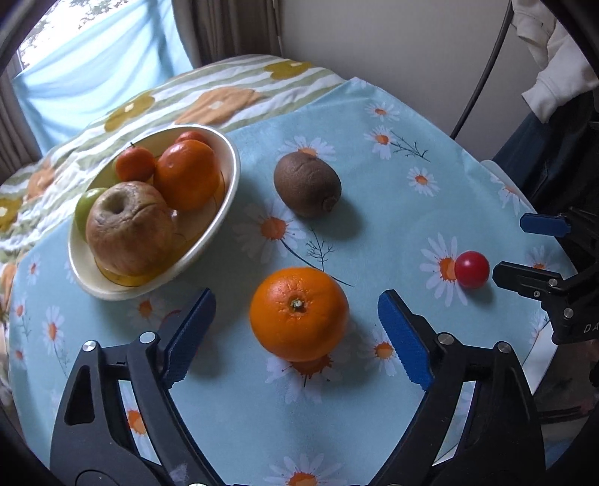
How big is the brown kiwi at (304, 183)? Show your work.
Physical span ≈ 5.9 cm
Endpoints: (276, 165), (335, 204)
Span in pixels = √((335 - 276)² + (204 - 165)²) = 71 px
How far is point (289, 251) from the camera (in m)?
0.178
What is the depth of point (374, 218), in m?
0.193
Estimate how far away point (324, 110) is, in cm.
29.0
